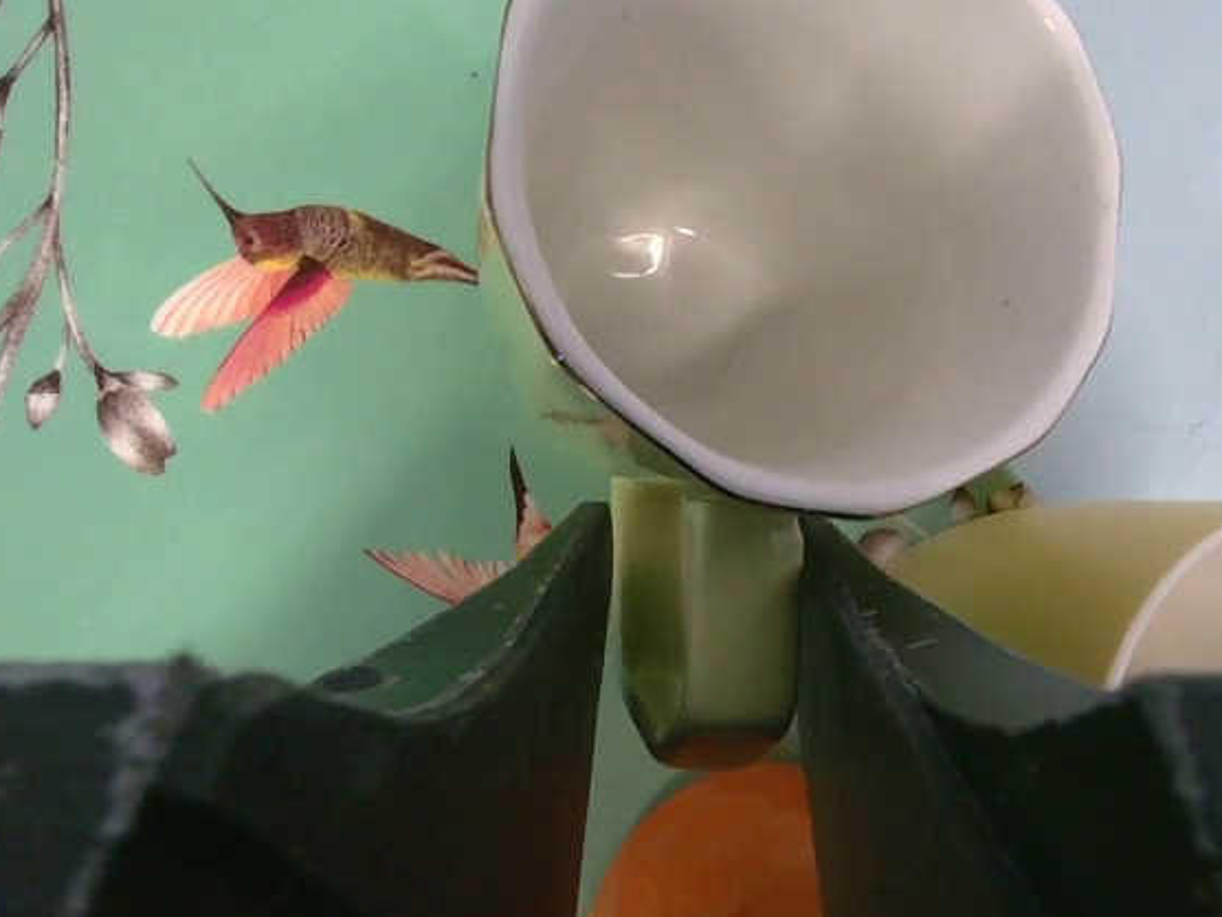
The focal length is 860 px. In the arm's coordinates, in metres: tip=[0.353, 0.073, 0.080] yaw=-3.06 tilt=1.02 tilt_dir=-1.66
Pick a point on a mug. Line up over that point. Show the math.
Mug: pixel (796, 234)
Going straight down, the gripper lands at: (694, 522)
Offset right in the picture ~ 0.023 m
Offset up in the picture ~ 0.056 m
Picture right, in the arm's axes = (cos(yaw), sin(yaw)) = (cos(-3.06), sin(-3.06)) = (-0.997, -0.082)
Picture up, in the arm's axes = (-sin(yaw), cos(yaw)) = (0.082, -0.997)
Move = offset right * picture right + offset up * picture up = 0.023 * (-0.997, -0.082) + 0.056 * (0.082, -0.997) = (-0.018, -0.058) m
Target = tip + move = (0.353, 0.073) + (-0.018, -0.058) = (0.335, 0.015) m
Length of the move = sqrt((-0.018)**2 + (-0.058)**2) = 0.061 m
Lined up before the move (within 0.02 m)? 0.061 >= 0.02, so no
